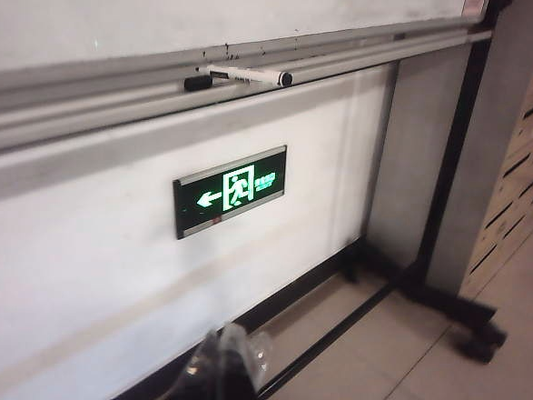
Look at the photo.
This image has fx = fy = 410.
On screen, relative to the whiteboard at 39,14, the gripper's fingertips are lower.
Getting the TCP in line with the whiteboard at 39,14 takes 19 cm to the left and 3 cm up.
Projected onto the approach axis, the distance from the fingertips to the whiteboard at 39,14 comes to 34 cm.
